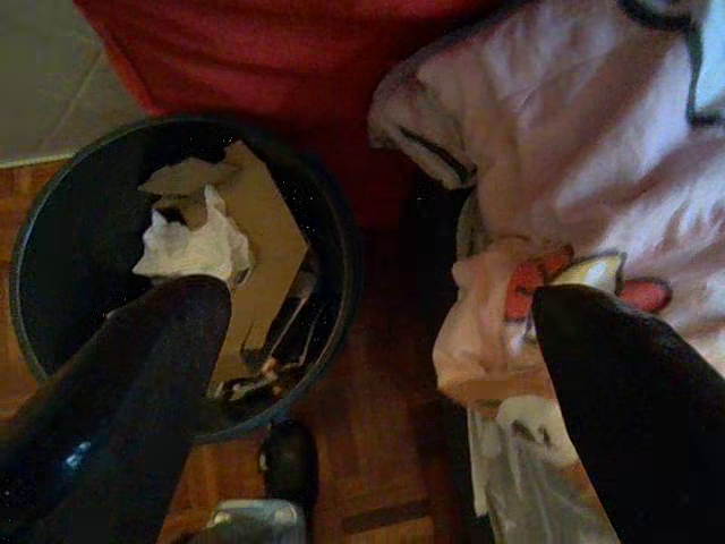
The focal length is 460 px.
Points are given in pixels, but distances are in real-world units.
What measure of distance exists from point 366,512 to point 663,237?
54.3cm

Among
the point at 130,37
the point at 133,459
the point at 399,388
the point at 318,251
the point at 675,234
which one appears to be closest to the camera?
the point at 133,459

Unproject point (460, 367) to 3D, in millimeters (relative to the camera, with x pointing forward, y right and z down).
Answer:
(283, 61, 61)

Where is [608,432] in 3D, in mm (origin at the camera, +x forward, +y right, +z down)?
(77, 42, 28)

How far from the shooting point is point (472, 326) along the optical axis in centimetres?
28.0

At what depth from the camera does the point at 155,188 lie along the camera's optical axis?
0.48 m

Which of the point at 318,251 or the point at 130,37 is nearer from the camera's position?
the point at 130,37

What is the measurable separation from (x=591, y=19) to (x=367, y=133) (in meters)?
0.26

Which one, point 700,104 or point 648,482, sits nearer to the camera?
point 648,482

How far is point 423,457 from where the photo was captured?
2.105 ft

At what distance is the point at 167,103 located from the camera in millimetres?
408

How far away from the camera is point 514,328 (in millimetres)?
269

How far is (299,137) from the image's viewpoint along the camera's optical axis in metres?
0.48

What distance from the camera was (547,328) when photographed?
0.321 feet

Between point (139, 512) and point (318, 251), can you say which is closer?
point (139, 512)

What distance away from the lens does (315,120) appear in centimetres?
45.9

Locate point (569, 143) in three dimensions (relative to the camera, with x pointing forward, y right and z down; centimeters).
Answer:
(27.6, 12.7, -7.8)

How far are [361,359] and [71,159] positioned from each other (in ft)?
1.42

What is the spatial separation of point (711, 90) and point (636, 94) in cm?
4.1

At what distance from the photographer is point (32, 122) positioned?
0.61 meters

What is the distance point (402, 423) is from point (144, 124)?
497 mm

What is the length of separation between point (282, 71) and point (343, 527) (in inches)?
22.80

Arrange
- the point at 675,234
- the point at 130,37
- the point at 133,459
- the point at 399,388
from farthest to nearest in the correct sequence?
the point at 399,388 > the point at 130,37 > the point at 675,234 > the point at 133,459
